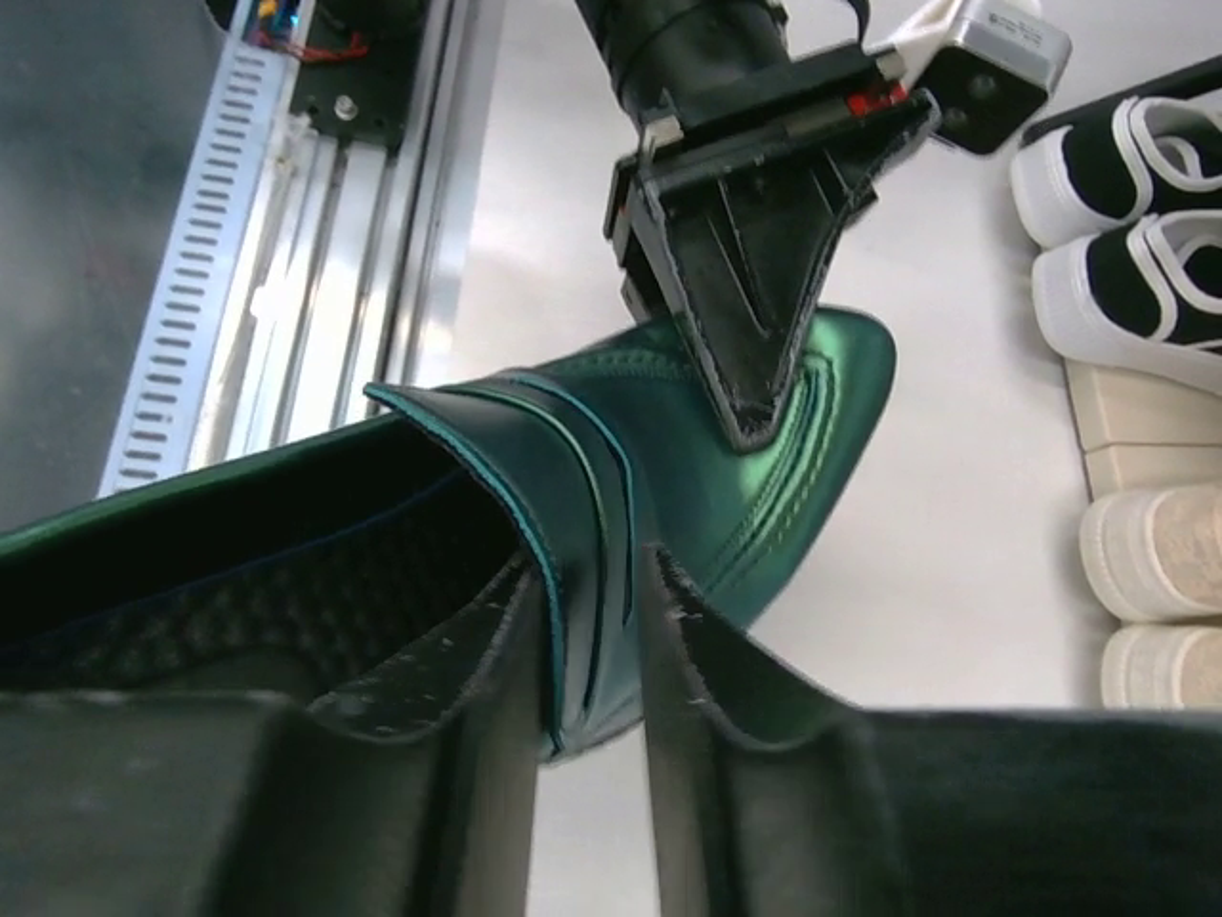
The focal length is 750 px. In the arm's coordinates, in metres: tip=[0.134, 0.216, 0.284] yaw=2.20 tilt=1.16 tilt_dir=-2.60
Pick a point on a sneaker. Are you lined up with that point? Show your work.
Sneaker: pixel (1152, 543)
Going straight down, the gripper lands at: (591, 566)
Error right in the image ≈ 0.353 m
Error up in the image ≈ 0.050 m
Image right, in the arm's axes = (cos(yaw), sin(yaw)) = (cos(2.20), sin(2.20)) = (-0.589, 0.808)
Image up, in the arm's axes = (-sin(yaw), cos(yaw)) = (-0.808, -0.589)
Move = error right × image right + error up × image up = 0.353 × (-0.589, 0.808) + 0.050 × (-0.808, -0.589) = (-0.248, 0.256) m
Target = tip + move = (0.134, 0.216) + (-0.248, 0.256) = (-0.114, 0.472) m
Length of the move = √((-0.248)² + 0.256²) = 0.356 m
Lined up (within 0.02 m)? 0.356 ≥ 0.02, so no
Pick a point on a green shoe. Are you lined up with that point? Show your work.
Green shoe: pixel (562, 482)
Going straight down, the gripper lands at: (591, 566)
Error right in the image ≈ -0.006 m
Error up in the image ≈ 0.017 m
Image right, in the arm's axes = (cos(yaw), sin(yaw)) = (cos(2.20), sin(2.20)) = (-0.589, 0.808)
Image up, in the arm's axes = (-sin(yaw), cos(yaw)) = (-0.808, -0.589)
Move = error right × image right + error up × image up = -0.006 × (-0.589, 0.808) + 0.017 × (-0.808, -0.589) = (-0.010, -0.015) m
Target = tip + move = (0.134, 0.216) + (-0.010, -0.015) = (0.124, 0.201) m
Length of the move = √((-0.010)² + (-0.015)²) = 0.018 m
Lined up (within 0.02 m)? 0.018 < 0.02, so yes
